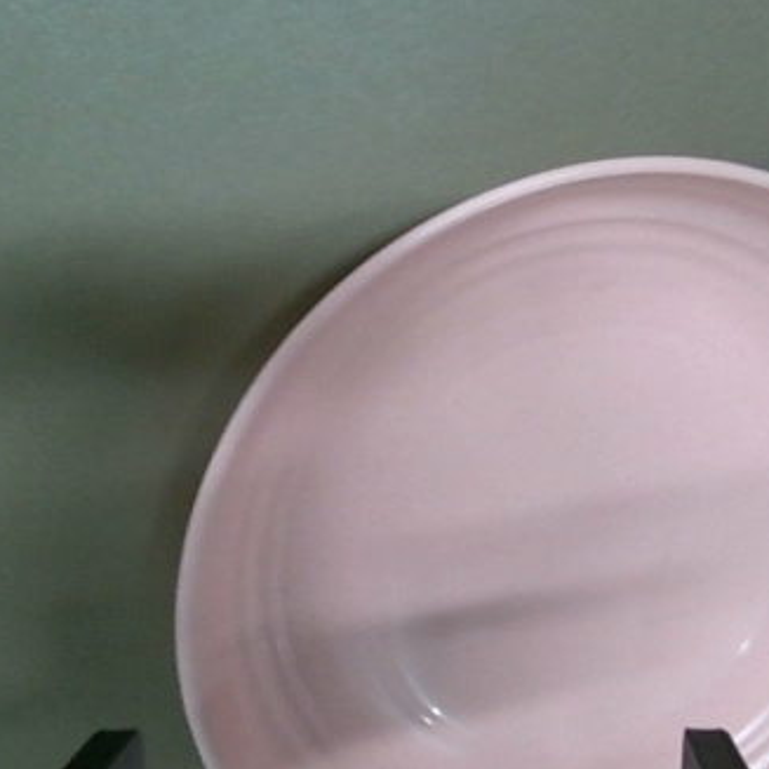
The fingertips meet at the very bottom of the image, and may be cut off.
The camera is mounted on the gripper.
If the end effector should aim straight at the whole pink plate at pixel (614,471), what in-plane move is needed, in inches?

Right: 1.7 inches and up: 1.6 inches

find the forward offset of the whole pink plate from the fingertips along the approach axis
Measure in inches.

Approx. 2.4 inches

